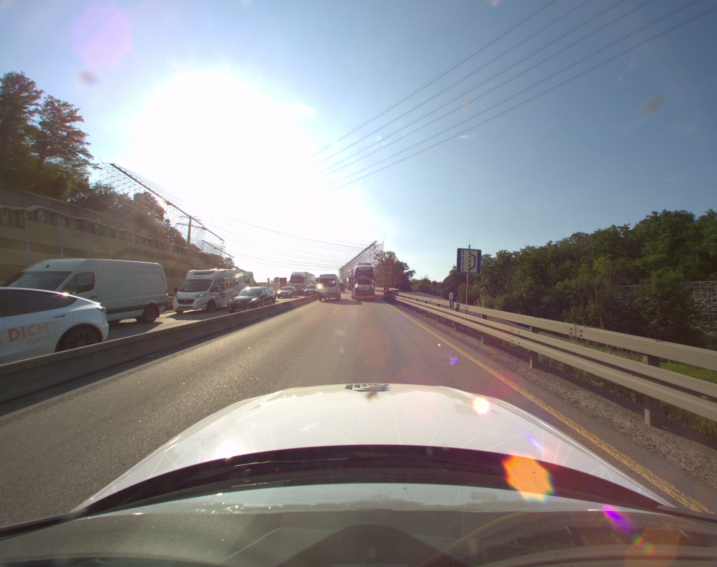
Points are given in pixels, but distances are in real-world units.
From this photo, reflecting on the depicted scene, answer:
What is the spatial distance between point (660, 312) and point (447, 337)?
58.6 meters

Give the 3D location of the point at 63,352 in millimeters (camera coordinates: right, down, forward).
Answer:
(-5984, 1385, 5352)

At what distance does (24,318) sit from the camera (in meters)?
4.79

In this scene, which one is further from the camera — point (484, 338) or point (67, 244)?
point (67, 244)

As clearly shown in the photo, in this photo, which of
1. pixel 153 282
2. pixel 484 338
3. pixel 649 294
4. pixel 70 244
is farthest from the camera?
pixel 70 244

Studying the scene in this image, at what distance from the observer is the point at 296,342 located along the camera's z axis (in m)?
7.38

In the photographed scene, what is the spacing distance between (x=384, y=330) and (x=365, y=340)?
1443mm

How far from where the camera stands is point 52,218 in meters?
46.5

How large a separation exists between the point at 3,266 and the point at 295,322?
5513 centimetres

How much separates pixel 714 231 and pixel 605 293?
43650 mm

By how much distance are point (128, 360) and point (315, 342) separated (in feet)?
13.0

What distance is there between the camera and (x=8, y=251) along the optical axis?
38.9m

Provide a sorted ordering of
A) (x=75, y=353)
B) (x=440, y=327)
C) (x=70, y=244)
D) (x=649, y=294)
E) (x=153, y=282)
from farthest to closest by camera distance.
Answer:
(x=70, y=244), (x=649, y=294), (x=153, y=282), (x=440, y=327), (x=75, y=353)

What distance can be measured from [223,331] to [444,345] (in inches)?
291

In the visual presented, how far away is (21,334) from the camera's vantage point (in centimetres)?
468

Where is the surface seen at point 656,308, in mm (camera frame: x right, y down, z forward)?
(48349, 4336, 44249)

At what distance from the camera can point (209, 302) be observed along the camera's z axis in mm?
16188

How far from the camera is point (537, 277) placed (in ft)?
241

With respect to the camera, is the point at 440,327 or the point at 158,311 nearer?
the point at 440,327

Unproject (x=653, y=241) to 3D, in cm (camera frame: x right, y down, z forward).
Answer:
(8555, -1177, 7910)

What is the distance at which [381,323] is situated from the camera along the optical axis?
10.6 m

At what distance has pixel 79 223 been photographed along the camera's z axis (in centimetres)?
5145

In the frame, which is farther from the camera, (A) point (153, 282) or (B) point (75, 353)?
(A) point (153, 282)
